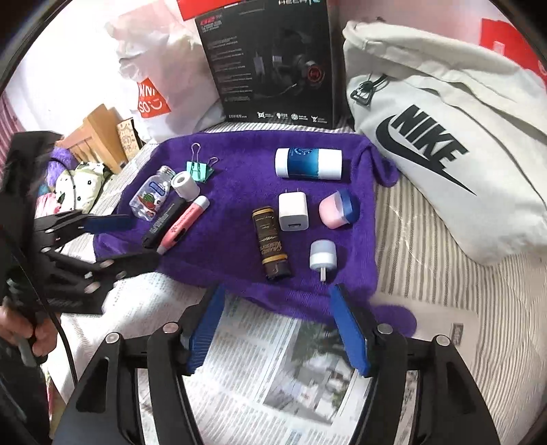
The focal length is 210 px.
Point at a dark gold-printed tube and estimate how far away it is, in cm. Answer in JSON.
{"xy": [276, 265], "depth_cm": 17.9}
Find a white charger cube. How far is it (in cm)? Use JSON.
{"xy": [293, 204], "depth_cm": 19.1}
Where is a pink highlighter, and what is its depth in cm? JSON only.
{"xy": [200, 204], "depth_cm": 23.2}
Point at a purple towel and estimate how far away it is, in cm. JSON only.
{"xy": [219, 249], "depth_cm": 20.8}
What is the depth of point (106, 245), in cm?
21.0
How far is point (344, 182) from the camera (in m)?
0.229
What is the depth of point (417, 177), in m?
0.192
